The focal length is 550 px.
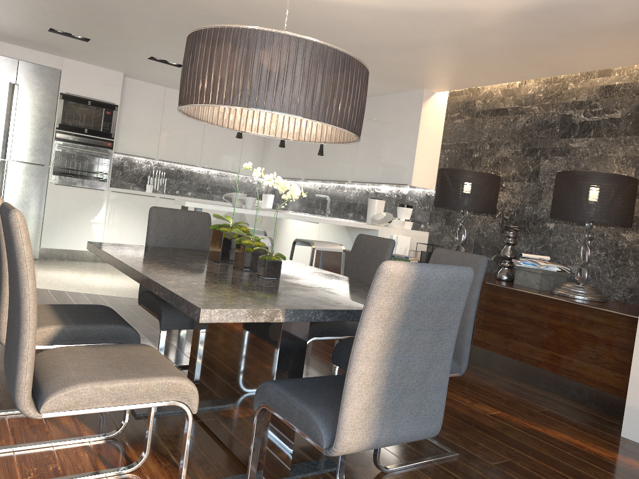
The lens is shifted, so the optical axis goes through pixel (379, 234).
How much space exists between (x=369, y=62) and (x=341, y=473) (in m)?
3.91

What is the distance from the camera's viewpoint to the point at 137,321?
437 centimetres

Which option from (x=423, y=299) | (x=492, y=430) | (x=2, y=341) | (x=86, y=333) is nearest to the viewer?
(x=423, y=299)

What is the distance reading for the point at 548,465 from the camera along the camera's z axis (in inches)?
105

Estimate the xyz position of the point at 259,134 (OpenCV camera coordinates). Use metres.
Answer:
(-0.62, -0.51, 2.82)

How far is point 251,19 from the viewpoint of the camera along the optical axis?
434cm

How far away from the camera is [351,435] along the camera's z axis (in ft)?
4.94

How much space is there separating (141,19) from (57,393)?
13.5 feet

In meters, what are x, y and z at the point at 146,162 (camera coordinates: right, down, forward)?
(-3.38, -1.04, 7.96)

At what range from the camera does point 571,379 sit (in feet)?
12.6

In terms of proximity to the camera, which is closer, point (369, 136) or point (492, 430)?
point (492, 430)

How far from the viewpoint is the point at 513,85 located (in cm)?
532

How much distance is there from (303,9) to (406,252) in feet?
8.73

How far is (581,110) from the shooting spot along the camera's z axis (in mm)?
4716

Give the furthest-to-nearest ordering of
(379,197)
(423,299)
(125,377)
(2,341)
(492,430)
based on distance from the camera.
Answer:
1. (379,197)
2. (492,430)
3. (2,341)
4. (125,377)
5. (423,299)

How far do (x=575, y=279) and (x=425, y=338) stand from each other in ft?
9.81

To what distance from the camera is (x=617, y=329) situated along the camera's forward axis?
11.7 ft

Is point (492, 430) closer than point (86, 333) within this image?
No

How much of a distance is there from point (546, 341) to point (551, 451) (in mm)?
1225

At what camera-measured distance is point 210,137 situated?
26.8 ft

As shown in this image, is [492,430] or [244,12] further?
[244,12]

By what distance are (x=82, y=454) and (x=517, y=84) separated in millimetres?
4623

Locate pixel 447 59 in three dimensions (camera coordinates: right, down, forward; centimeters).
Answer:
(58, -149, 469)
